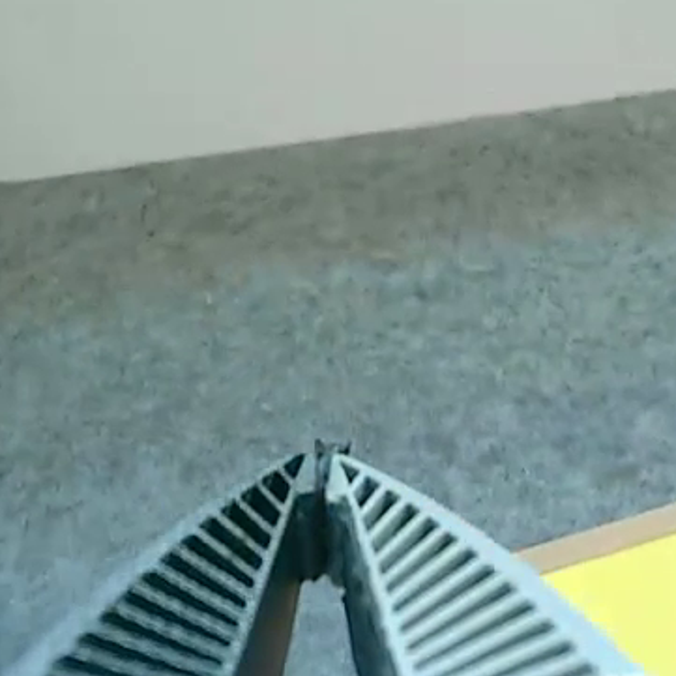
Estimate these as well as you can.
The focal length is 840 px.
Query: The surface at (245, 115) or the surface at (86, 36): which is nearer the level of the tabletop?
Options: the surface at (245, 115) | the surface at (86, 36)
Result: the surface at (245, 115)
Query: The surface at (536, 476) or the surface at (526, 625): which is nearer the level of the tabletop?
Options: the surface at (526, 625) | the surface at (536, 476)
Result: the surface at (536, 476)
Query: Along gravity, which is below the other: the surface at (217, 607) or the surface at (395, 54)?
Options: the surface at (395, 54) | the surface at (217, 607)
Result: the surface at (395, 54)
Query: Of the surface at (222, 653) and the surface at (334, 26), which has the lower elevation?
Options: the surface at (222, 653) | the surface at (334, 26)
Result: the surface at (334, 26)
